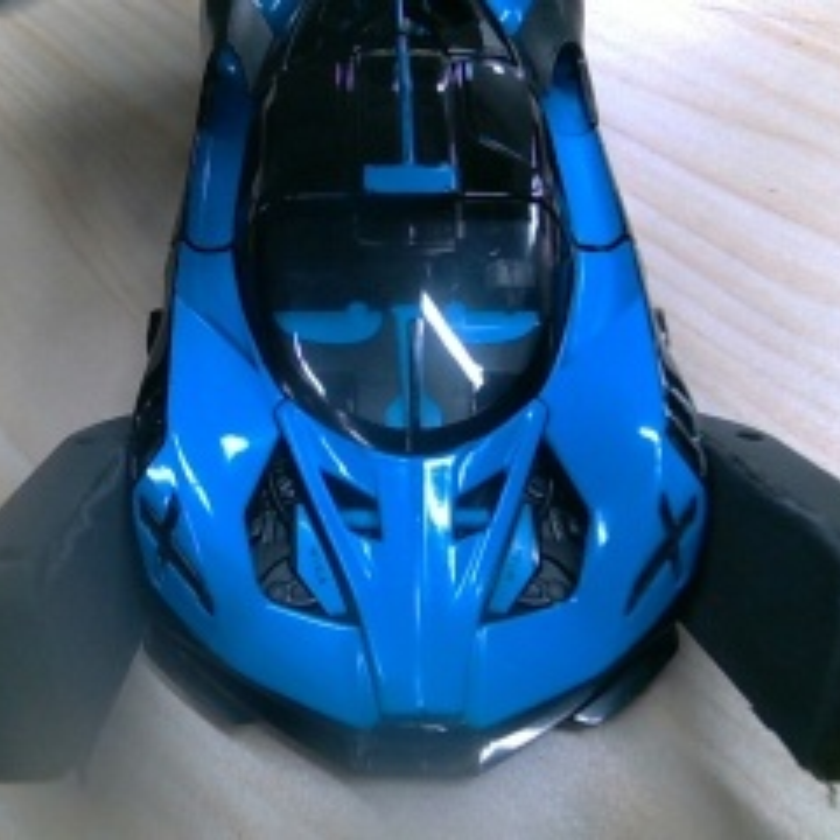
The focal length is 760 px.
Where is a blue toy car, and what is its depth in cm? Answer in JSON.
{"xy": [418, 460], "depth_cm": 7.3}
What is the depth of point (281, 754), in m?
0.093
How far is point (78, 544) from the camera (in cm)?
6.8
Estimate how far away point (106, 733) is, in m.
0.094
